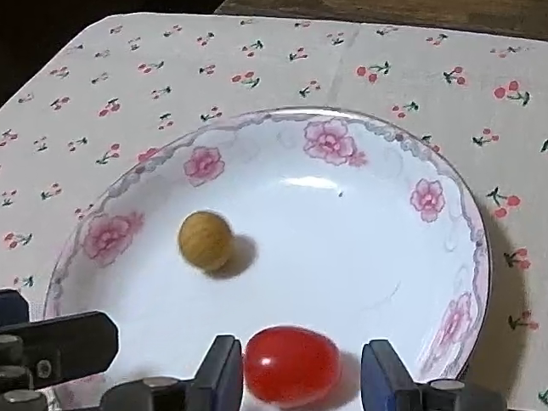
Poking the red tomato at (290,365) so it drifts toward the small tan fruit at (206,234): left or right side, as the camera sees it? right
If a robot told to pick up whichever of the red tomato at (290,365) or the small tan fruit at (206,234) is on the left grabbed the wrong one, which did it grab? the red tomato
If the image were rotated by four quarter turns, would the flowered plate at (361,239) sit on the right or left? right
